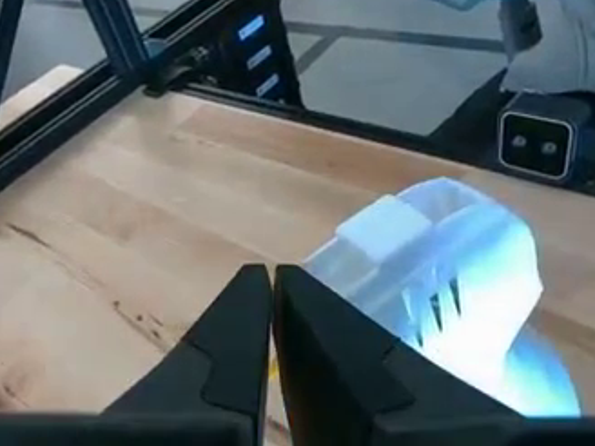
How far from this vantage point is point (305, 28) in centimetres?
241.7

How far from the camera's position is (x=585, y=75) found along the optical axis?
0.592 metres

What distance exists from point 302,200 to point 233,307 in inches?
14.67

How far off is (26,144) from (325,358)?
0.581 m

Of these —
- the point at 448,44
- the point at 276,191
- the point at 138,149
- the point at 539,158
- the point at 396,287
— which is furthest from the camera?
the point at 448,44

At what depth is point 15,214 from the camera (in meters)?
0.521

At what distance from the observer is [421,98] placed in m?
1.878

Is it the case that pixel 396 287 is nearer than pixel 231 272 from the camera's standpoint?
Yes

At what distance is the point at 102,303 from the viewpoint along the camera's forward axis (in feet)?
1.369

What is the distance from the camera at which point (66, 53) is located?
2500 millimetres

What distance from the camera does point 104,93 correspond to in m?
0.618

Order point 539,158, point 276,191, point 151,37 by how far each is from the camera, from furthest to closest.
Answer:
point 151,37, point 276,191, point 539,158

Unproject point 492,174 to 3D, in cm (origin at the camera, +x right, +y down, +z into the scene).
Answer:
(13.6, -3.5, 43.2)

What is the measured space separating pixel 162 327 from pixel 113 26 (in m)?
0.365

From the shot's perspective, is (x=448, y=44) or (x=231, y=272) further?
(x=448, y=44)

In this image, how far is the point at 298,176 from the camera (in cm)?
47.7

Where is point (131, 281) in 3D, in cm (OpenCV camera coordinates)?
(-12.3, 4.4, 42.7)

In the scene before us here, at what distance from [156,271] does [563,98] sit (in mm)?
298

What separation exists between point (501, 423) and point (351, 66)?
217.0 cm

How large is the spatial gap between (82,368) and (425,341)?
1.041 ft

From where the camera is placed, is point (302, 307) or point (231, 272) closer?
point (302, 307)

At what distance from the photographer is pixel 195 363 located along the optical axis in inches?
2.65

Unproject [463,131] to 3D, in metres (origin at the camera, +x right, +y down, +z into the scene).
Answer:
(0.125, -0.070, 0.462)
